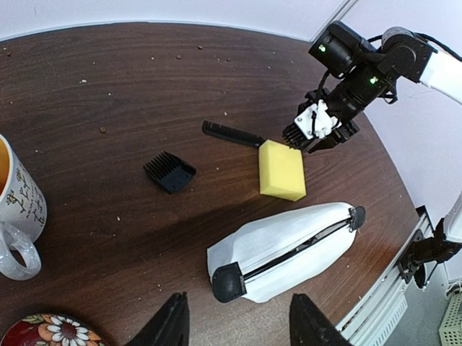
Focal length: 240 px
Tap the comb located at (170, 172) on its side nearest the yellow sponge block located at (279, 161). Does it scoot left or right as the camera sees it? left
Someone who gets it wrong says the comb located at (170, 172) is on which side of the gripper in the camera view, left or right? right
